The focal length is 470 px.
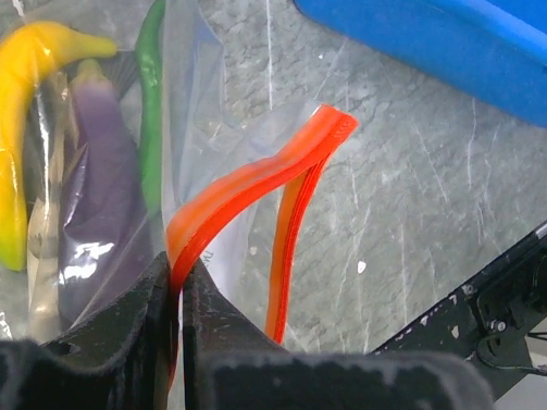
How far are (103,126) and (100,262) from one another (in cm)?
8.7

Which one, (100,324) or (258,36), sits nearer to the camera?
(100,324)

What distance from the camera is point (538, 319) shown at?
52.6 cm

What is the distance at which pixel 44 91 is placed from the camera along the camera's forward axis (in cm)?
26.7

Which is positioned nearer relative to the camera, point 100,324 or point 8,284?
point 100,324

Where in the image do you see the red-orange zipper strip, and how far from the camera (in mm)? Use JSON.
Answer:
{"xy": [260, 175], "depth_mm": 130}

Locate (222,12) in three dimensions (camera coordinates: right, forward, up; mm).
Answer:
(-40, 355, 147)

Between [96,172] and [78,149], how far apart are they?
0.70 inches

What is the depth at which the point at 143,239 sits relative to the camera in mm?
297

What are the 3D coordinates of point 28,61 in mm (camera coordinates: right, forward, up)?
(-143, 256, 85)

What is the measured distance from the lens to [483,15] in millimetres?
311

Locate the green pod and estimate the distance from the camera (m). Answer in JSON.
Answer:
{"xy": [149, 104], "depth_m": 0.315}

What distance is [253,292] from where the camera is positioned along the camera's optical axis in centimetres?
36.6

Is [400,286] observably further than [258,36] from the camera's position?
Yes

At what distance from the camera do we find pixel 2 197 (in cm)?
24.3

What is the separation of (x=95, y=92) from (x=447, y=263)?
1.166 ft

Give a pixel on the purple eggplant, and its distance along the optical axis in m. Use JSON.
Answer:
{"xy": [102, 197], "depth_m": 0.286}

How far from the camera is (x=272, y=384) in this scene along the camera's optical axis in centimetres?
3.3

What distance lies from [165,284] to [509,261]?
481 mm

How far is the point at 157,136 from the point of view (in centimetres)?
31.6
